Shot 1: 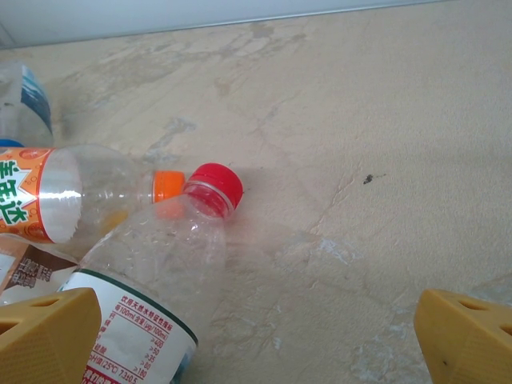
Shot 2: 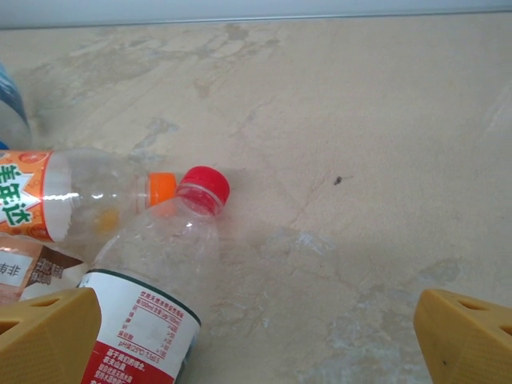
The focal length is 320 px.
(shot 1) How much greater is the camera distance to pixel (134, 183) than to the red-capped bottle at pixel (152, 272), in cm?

Seen from the camera, pixel (134, 183) lies further off than the red-capped bottle at pixel (152, 272) by about 8.0 cm.

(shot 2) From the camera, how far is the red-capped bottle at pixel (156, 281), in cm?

The depth of the red-capped bottle at pixel (156, 281) is 13.7 cm.

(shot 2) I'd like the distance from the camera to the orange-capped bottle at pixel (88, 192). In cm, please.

The z-distance from the camera to the orange-capped bottle at pixel (88, 192) is 20.0 cm.

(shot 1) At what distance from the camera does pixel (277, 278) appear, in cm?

The distance from the camera to pixel (277, 278) is 16.9 cm.

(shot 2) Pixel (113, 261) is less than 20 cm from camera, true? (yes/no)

Yes.

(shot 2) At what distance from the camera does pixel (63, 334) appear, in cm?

Along the camera's viewing axis, pixel (63, 334) is 7.9 cm out.

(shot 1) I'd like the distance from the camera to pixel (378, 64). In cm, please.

Pixel (378, 64) appears at a camera distance of 27.8 cm.

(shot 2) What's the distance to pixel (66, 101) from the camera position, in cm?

Measured from the camera, pixel (66, 101) is 32.4 cm away.

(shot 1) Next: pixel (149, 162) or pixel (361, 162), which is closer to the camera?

Comparing pixel (149, 162) with pixel (361, 162), the nearer to the camera is pixel (361, 162).

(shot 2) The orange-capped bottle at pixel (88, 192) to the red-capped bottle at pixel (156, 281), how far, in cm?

Measured point to point, the orange-capped bottle at pixel (88, 192) and the red-capped bottle at pixel (156, 281) are 9.7 cm apart.

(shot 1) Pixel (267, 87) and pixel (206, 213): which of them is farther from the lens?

Between pixel (206, 213) and pixel (267, 87), the one that lies farther from the camera is pixel (267, 87).

